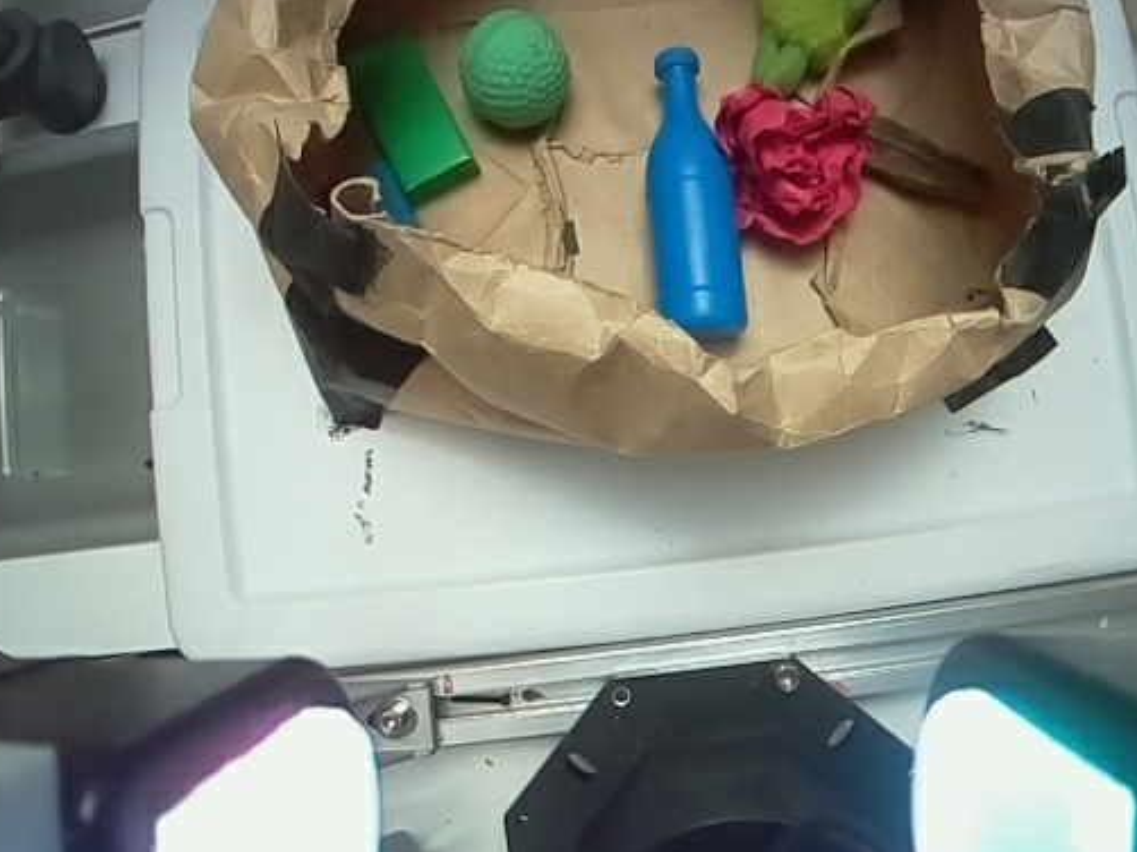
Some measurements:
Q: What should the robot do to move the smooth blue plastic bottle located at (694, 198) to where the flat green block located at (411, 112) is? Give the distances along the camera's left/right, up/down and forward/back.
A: Left: 10.7 centimeters / up: 4.0 centimeters / forward: 1.7 centimeters.
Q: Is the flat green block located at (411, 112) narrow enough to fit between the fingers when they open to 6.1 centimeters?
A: Yes.
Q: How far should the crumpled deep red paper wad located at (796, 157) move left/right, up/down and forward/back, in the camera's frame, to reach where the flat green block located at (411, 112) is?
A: Left: 14.2 centimeters / up: 2.8 centimeters / forward: 2.7 centimeters.
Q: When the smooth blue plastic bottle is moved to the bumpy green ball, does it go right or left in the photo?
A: Left.
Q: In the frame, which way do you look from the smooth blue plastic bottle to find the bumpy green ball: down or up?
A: Up.
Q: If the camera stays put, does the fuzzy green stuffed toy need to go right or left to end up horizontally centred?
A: Left.
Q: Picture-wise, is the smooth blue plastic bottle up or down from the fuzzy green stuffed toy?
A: Down.
